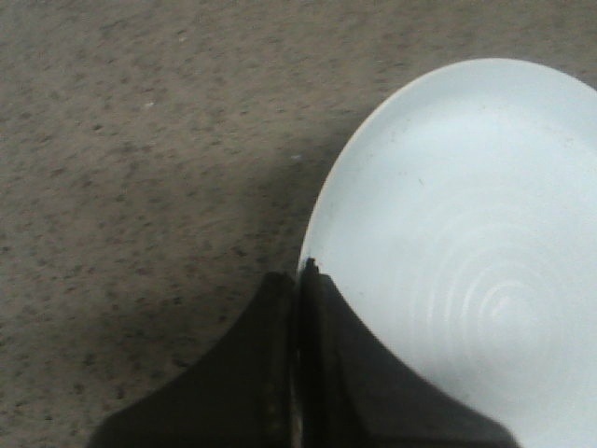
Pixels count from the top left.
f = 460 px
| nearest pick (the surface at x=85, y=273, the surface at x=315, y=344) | The surface at x=315, y=344. |
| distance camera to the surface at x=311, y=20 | 23.3 centimeters. |
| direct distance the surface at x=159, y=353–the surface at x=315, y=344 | 11.0 centimeters. |
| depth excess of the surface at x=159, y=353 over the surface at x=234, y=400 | 11.6 centimeters. |
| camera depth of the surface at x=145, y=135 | 20.3 centimeters. |
